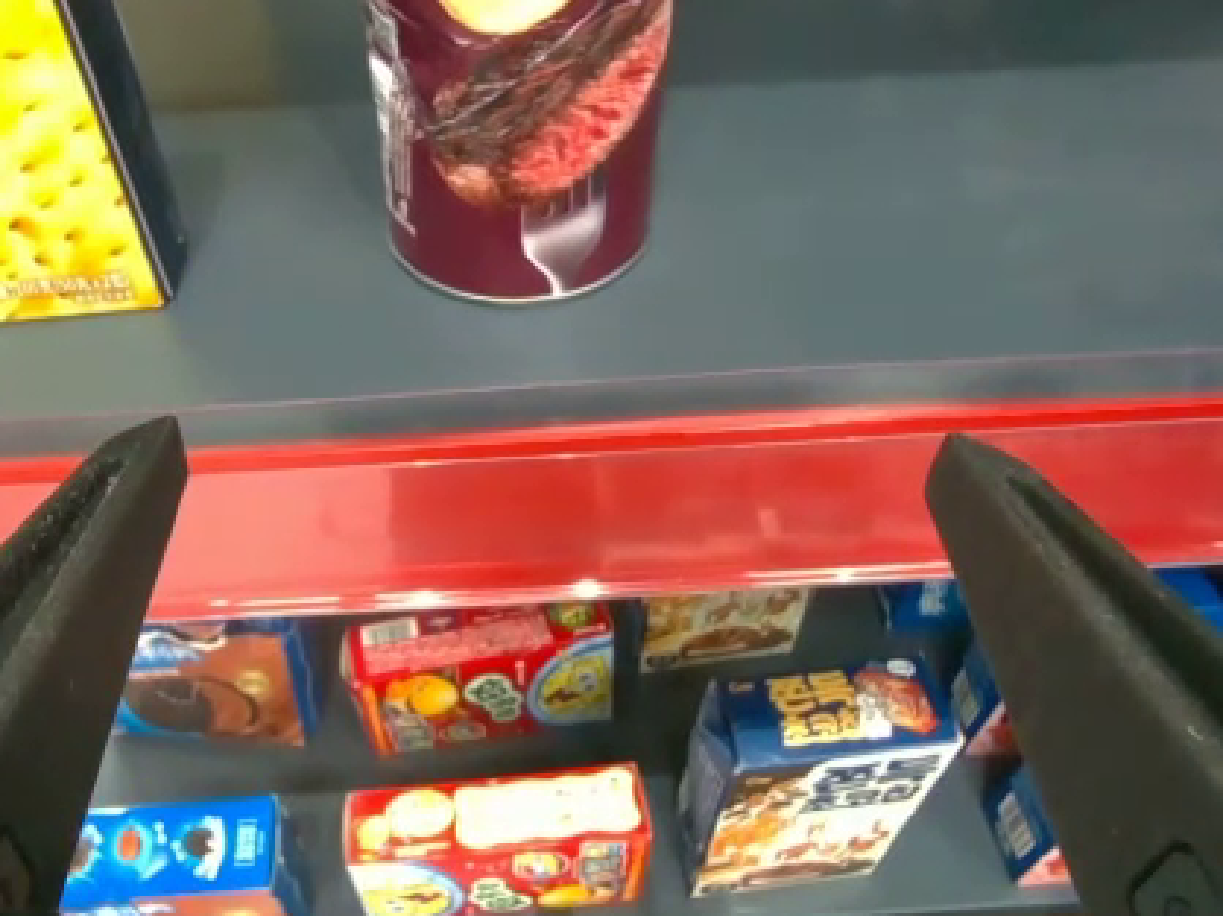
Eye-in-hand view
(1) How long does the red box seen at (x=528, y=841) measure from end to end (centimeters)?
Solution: 14.6 centimeters, roughly.
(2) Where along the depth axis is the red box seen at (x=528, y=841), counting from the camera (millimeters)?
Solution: About 454 millimeters.
